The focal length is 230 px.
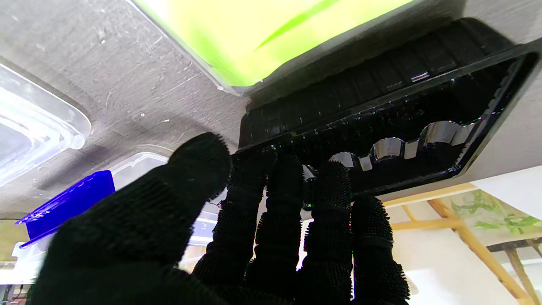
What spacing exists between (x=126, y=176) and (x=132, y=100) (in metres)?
0.067

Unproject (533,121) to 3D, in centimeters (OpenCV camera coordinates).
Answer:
(23.9, -3.6, 20.1)

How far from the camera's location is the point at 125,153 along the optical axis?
0.177 metres

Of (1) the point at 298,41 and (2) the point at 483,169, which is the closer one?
(1) the point at 298,41

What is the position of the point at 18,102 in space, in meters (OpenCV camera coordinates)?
(-0.116, -0.028, 0.107)

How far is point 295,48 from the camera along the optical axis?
82mm

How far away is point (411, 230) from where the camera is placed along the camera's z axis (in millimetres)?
372

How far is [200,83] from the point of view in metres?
0.123

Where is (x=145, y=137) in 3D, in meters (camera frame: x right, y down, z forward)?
(-0.083, -0.017, 0.161)

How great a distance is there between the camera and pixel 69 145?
14.0cm

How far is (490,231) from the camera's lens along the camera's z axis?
1.056 feet

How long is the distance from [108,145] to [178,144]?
0.157ft

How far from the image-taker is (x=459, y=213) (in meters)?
0.348

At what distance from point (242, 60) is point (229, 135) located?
0.288 feet

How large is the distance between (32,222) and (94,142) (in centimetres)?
13.1

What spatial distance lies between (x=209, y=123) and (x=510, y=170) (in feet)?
1.379

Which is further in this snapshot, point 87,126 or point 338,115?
point 87,126

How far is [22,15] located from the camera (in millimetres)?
84

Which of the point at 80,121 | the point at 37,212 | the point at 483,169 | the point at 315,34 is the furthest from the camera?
the point at 483,169

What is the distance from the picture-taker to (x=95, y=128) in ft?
0.475

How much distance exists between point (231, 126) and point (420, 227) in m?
0.365

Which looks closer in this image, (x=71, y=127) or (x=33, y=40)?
(x=33, y=40)

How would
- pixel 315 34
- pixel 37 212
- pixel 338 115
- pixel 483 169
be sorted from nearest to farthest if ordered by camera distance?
pixel 315 34 < pixel 338 115 < pixel 37 212 < pixel 483 169
